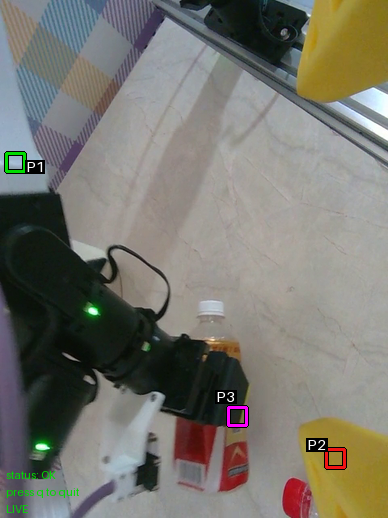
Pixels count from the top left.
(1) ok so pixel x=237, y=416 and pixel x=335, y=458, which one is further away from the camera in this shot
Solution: Pixel x=237, y=416.
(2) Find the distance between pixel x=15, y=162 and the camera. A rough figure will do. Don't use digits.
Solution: One hundred seventy-seven millimetres.
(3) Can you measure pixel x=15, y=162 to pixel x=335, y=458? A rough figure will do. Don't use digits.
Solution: One hundred ninety-eight millimetres.
